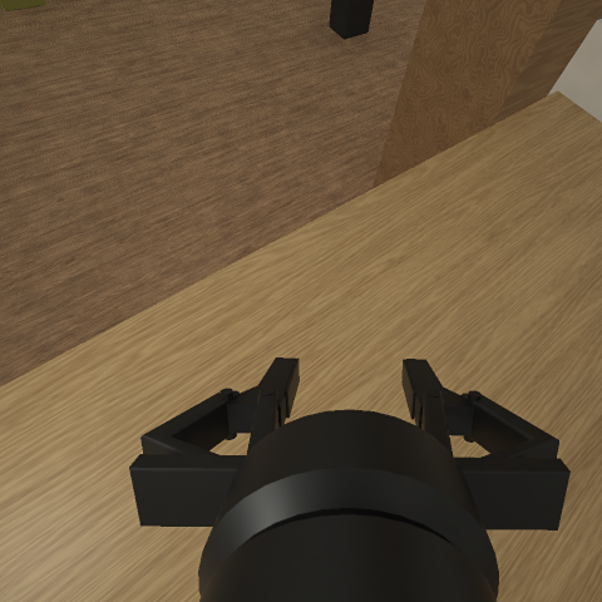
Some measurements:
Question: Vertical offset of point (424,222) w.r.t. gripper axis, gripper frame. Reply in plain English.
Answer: Target offset 0.042 meters up.

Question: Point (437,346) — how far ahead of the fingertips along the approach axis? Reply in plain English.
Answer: 0.208 meters from the fingertips.

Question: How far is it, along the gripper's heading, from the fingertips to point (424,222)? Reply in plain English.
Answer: Point (424,222): 0.326 meters.

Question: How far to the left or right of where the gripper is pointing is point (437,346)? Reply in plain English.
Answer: Close to 0.091 meters to the right.

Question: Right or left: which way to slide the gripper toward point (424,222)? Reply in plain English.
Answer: It's right for point (424,222).

